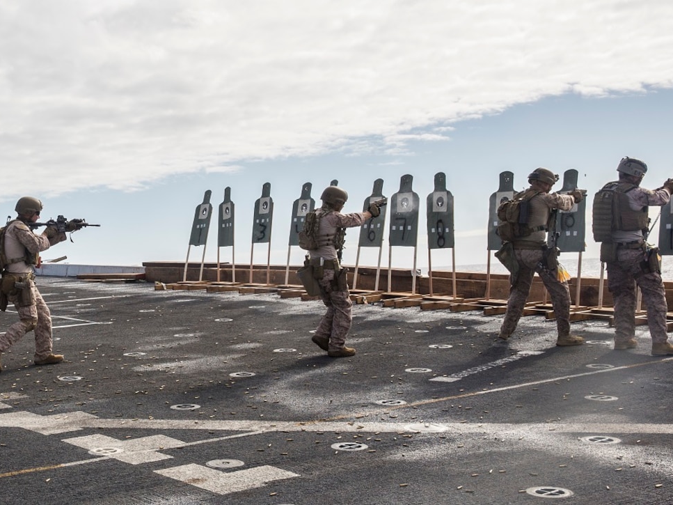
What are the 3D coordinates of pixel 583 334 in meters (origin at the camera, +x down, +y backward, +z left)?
(1.20, -12.24, -3.61)

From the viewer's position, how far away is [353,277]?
21549 mm

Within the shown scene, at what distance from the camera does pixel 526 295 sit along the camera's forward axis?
11567mm

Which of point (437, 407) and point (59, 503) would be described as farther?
point (437, 407)

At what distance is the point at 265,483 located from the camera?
217 inches

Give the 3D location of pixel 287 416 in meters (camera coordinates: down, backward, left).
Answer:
(1.48, -7.54, 0.45)

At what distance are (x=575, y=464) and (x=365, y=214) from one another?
5474 mm

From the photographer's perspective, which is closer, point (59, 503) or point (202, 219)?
point (59, 503)

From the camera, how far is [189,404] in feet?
26.8

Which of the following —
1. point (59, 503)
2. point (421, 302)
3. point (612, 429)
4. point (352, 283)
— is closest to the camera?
point (59, 503)

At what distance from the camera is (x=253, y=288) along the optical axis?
21194mm

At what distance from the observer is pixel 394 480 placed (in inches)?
217

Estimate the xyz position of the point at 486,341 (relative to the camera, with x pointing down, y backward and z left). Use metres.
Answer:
(1.25, -11.74, -2.10)

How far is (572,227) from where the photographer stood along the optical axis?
15254 mm

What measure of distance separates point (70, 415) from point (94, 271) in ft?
94.2

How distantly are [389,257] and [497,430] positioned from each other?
39.5 feet

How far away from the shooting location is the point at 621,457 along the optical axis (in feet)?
19.4

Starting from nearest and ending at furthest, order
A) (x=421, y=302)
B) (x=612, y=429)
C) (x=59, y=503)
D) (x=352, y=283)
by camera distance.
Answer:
1. (x=59, y=503)
2. (x=612, y=429)
3. (x=421, y=302)
4. (x=352, y=283)

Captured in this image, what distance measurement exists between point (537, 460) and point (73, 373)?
20.3 feet

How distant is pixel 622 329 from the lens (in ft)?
35.2

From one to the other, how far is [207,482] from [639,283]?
700cm

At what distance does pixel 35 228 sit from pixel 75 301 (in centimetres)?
959

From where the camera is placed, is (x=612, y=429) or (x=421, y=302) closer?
(x=612, y=429)
